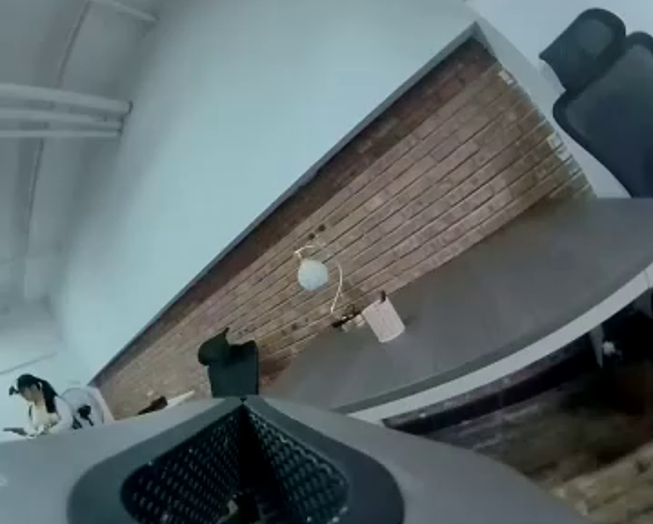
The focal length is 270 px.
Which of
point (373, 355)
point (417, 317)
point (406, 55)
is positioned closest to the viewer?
point (373, 355)

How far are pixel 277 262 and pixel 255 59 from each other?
105.9 centimetres

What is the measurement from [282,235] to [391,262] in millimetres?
566

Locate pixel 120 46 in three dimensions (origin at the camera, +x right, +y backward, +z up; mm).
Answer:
(-1337, -1286, 1585)

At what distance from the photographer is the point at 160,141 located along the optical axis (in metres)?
1.442

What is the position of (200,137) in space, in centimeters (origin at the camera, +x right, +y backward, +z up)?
(-66.3, -133.3, 70.7)

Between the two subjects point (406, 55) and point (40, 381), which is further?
point (40, 381)

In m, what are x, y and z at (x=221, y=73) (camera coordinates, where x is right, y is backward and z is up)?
(-0.502, -1.213, 1.011)

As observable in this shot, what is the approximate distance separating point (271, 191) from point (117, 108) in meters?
1.391

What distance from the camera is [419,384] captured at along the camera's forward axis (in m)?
0.485

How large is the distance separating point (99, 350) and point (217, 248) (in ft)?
8.172

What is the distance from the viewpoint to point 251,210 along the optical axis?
4.319 ft

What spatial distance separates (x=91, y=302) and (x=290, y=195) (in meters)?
2.577

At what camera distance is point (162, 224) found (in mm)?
1563

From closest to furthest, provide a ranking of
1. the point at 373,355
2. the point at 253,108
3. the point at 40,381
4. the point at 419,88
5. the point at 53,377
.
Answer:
the point at 373,355 → the point at 419,88 → the point at 253,108 → the point at 40,381 → the point at 53,377

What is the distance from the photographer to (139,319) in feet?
6.199

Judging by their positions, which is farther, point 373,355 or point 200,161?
point 200,161

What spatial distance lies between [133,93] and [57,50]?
64.4 cm

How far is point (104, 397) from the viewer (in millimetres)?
3007

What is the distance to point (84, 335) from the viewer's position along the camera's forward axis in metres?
2.508

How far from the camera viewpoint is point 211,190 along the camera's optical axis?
137.7cm

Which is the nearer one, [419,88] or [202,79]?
[419,88]

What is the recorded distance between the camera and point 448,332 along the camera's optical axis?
0.607 meters
